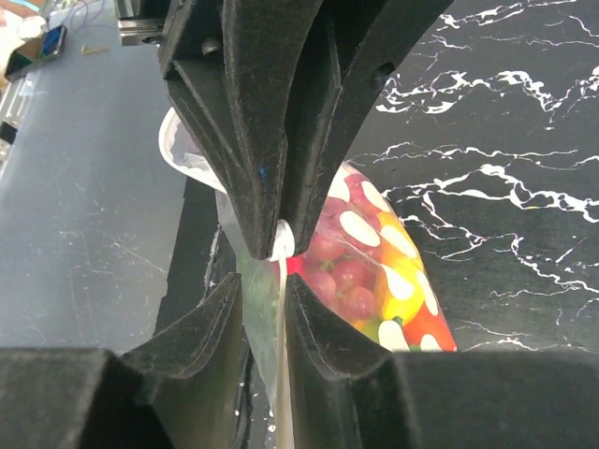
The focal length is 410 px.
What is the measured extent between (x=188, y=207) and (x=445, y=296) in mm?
303

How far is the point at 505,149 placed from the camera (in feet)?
1.318

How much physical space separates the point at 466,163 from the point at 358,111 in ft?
1.044

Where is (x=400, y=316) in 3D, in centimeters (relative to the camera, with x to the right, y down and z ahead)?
(5.5, 5.1, 22.9)

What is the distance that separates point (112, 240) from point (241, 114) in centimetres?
46.4

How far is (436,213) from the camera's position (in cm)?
39.9

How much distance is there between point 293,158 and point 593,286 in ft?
1.045

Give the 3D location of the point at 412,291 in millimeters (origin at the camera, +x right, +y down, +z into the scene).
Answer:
(66, 39, 243)

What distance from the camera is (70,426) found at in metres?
0.031

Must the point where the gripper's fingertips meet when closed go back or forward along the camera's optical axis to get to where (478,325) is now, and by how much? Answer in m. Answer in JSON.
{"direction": "forward", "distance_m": 0.206}

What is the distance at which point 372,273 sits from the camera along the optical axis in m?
0.236

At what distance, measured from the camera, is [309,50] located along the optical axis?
0.391 feet

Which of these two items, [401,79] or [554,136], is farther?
[401,79]

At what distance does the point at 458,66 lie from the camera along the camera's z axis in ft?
1.471

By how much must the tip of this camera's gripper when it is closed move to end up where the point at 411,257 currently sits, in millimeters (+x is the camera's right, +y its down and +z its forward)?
(84, 1, 116)

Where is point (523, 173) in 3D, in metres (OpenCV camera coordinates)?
(0.205, -0.047, 0.389)

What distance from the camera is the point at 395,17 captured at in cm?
9.9

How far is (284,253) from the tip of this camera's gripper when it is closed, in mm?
17

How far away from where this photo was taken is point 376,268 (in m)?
0.239

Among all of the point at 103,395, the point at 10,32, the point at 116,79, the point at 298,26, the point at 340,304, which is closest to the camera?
the point at 103,395

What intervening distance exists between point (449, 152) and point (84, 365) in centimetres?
42.7

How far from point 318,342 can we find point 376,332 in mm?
142

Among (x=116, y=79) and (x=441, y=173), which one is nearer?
(x=441, y=173)

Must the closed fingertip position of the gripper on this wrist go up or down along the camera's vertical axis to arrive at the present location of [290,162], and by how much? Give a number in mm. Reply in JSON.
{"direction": "up", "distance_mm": 43}

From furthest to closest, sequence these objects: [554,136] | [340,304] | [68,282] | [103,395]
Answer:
[68,282] → [554,136] → [340,304] → [103,395]

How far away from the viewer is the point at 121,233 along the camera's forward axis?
1.670 ft
